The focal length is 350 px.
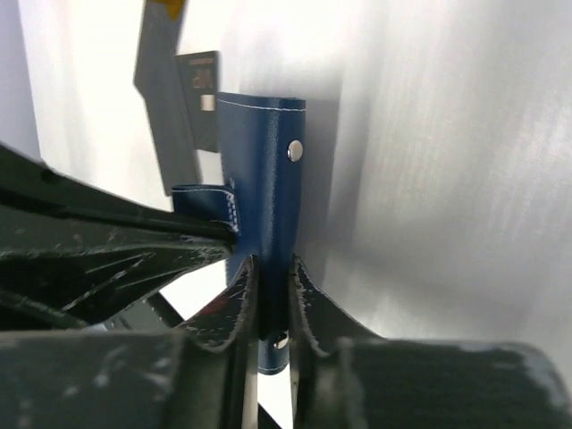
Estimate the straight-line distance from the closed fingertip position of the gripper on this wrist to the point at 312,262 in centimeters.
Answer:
1.7

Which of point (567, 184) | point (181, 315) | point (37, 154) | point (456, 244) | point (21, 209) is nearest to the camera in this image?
point (567, 184)

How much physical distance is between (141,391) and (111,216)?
0.13m

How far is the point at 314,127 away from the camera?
14.1cm

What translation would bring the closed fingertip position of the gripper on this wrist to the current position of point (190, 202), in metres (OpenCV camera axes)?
(-0.043, -0.028, 0.023)

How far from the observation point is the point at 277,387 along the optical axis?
0.11m

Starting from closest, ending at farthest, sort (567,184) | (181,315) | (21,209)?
(567,184) < (21,209) < (181,315)

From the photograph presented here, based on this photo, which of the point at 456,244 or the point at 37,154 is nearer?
the point at 456,244

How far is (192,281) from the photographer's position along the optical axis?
9.92 inches

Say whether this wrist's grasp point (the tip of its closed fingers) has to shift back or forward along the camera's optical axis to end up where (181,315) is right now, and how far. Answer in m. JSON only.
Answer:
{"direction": "forward", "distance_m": 0.128}

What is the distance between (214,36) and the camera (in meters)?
0.18

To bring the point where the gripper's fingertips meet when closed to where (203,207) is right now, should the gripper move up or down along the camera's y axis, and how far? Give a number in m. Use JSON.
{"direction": "up", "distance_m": 0.025}

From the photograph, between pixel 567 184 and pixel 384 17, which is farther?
pixel 384 17

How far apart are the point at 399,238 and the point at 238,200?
69 millimetres

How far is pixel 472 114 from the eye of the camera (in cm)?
9.8

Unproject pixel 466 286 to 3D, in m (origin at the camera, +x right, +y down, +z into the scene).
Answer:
(0.056, 0.021, 0.108)

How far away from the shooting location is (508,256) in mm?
97

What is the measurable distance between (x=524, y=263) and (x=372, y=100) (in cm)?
6.8

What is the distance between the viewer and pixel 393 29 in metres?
0.11

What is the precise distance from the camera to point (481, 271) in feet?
0.34

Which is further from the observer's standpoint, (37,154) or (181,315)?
(37,154)

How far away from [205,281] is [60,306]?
9.6 cm

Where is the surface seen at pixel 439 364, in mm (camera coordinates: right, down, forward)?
(14, 14, 32)

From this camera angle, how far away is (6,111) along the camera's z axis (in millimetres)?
607

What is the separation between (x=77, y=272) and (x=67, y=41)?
1.106 feet

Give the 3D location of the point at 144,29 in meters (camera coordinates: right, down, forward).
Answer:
(-0.096, -0.127, 0.235)

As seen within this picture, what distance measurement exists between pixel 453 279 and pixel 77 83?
0.41m
